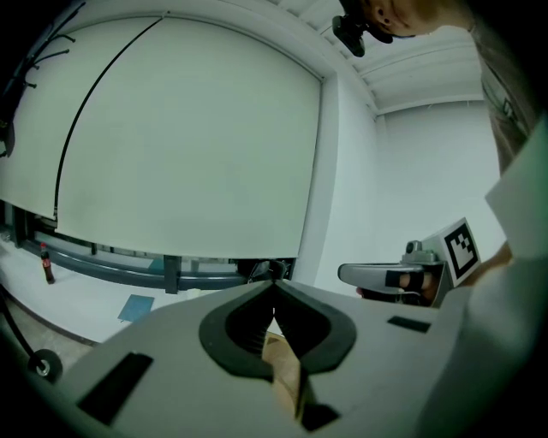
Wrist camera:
* **point (217, 174) depth:** 65 centimetres.
* **more remote of point (300, 218) and point (199, 197):** Point (300, 218).
* **shallower of point (257, 269) and point (194, 109):** Point (194, 109).
* **point (248, 180) vs point (289, 260) closest:** Point (248, 180).
* **range point (289, 260) to point (257, 269):** 31 centimetres.
* **point (194, 109) to point (248, 180) straight line:** 52 centimetres.
* **Euclidean point (217, 174)–point (300, 218):** 65 centimetres.
